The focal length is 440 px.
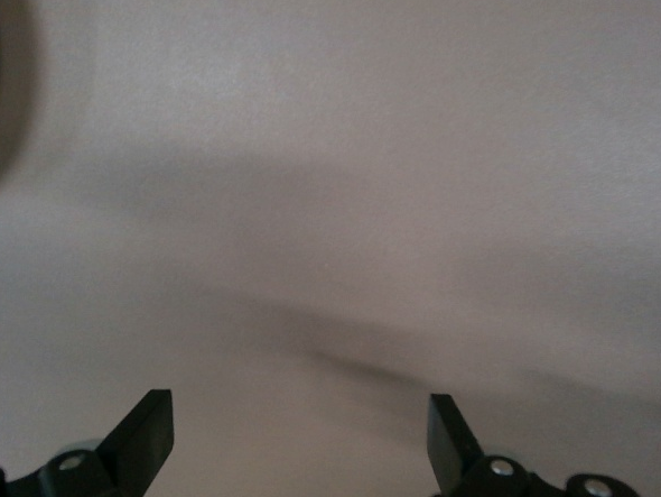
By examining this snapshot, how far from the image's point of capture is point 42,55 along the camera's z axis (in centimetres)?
23.2

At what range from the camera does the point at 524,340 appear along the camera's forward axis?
202mm

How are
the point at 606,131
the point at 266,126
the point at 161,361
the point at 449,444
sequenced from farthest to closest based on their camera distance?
the point at 161,361, the point at 266,126, the point at 606,131, the point at 449,444

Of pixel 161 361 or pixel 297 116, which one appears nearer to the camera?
pixel 297 116

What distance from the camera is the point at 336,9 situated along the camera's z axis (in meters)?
0.20

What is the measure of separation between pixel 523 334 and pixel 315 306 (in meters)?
0.10

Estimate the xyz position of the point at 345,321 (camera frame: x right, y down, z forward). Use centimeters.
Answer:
(0.8, 3.7, 21.9)

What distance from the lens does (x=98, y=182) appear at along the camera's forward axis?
0.24 meters

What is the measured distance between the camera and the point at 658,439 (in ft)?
0.64

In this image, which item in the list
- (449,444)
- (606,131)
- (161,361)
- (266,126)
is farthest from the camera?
(161,361)

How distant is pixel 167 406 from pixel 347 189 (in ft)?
0.40

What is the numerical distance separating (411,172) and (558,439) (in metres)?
0.14

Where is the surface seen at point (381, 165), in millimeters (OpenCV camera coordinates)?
(24, -39, 203)

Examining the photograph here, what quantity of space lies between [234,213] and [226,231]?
1.1cm

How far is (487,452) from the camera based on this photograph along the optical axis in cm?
21.4

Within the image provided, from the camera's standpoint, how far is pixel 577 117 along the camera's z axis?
18.2 centimetres

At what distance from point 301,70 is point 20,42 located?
0.523ft

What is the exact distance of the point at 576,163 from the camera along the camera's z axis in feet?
0.61

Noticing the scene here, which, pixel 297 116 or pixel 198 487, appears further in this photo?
pixel 198 487

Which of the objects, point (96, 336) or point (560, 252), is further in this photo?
point (96, 336)

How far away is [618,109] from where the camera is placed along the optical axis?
0.18 meters

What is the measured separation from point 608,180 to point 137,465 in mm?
204

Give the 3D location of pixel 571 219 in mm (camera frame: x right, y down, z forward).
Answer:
(105, -13, 189)
